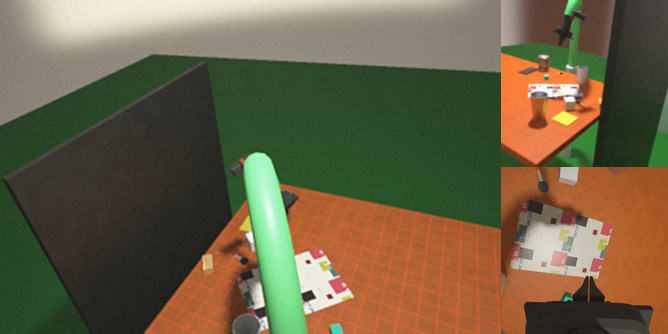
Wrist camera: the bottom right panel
<question>How far back from the lens is the block @ (568, 175)?
[A] 70.8 centimeters
[B] 32.5 centimeters
[C] 154.2 centimeters</question>
<answer>B</answer>
<question>Depth estimate for the surface at (659, 236), please.
[A] 101.8 centimeters
[B] 52.0 centimeters</question>
<answer>B</answer>
<question>How far is the key @ (542, 183) from me, looking through this camera?
[A] 35.0 centimeters
[B] 16.2 centimeters</question>
<answer>A</answer>
<question>Using depth, how far is the key @ (542, 183) from the block @ (568, 175)?
[A] 8.1 centimeters
[B] 5.2 centimeters</question>
<answer>A</answer>
<question>I'd like to know the distance between the surface at (659, 236) and the surface at (626, 302).
[A] 140.8 centimeters
[B] 32.4 centimeters
[C] 52.9 centimeters
[D] 86.3 centimeters</question>
<answer>B</answer>
<question>Estimate the distance between the camera and the surface at (654, 322).
[A] 31.2 centimeters
[B] 65.0 centimeters
[C] 15.0 centimeters</question>
<answer>B</answer>
